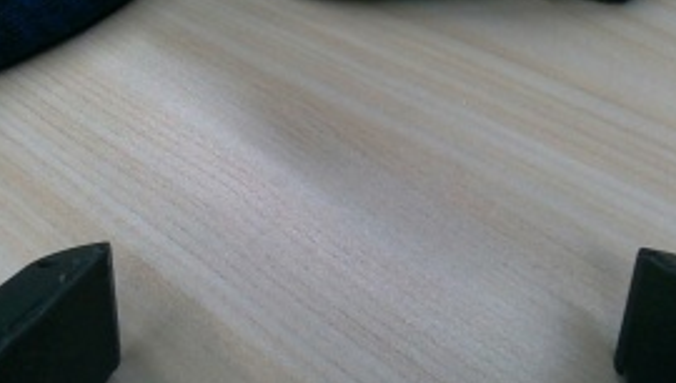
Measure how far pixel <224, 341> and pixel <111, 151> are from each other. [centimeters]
The distance is about 5.1 centimeters.

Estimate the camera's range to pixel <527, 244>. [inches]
About 4.5 inches from the camera.

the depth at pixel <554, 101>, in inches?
Around 5.2 inches.

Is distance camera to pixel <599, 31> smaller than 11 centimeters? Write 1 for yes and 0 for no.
0

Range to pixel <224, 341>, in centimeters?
10.1 centimeters from the camera.

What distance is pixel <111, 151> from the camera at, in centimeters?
Somewhere near 12.0 centimeters.

